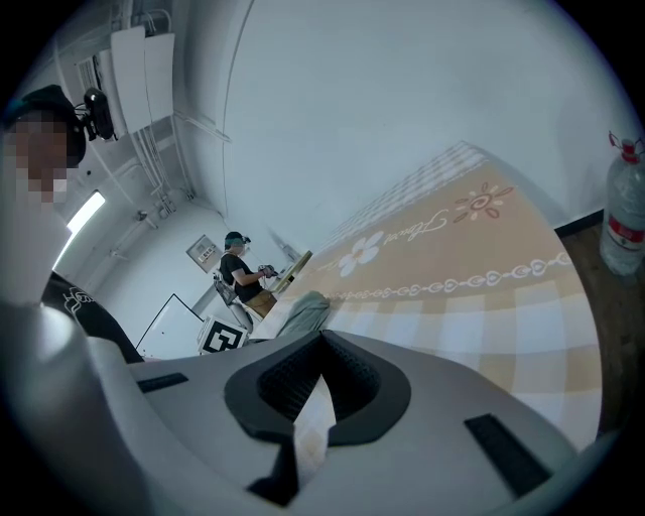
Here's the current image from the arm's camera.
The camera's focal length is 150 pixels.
Quick one: depth of pixel (206, 147) (inches)? 47.7 in
Need the closer of pixel (450, 265) and the umbrella at (301, 310) to the camera. Pixel (450, 265)
What's nearer the camera in this picture, pixel (257, 254) or pixel (223, 147)? Pixel (223, 147)
Which one's further back, pixel (190, 325) or pixel (353, 325)? Pixel (190, 325)
What depth would a depth sensor at the camera report for pixel (219, 246) (inches)? 87.4 in
